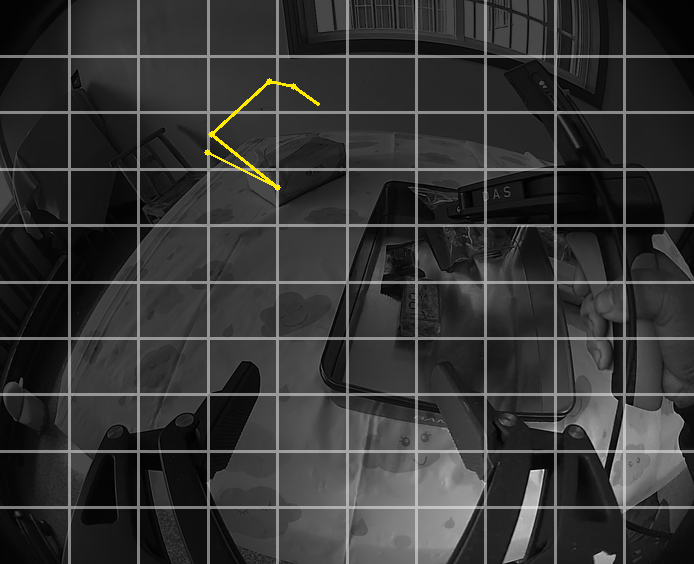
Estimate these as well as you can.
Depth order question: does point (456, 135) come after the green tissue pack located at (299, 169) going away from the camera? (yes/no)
yes
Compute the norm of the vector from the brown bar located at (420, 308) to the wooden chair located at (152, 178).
approx. 158.6 cm
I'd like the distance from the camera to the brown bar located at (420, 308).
approx. 20.3 cm
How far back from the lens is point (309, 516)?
approx. 13.3 cm
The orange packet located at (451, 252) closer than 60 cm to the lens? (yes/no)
yes
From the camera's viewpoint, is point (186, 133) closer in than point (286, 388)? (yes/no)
no
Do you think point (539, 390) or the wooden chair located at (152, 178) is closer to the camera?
point (539, 390)
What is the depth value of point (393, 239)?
approx. 29.2 cm
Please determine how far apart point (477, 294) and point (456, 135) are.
approx. 113.9 cm
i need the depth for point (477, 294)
approx. 23.8 cm
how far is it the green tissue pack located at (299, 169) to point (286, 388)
approx. 28.6 cm
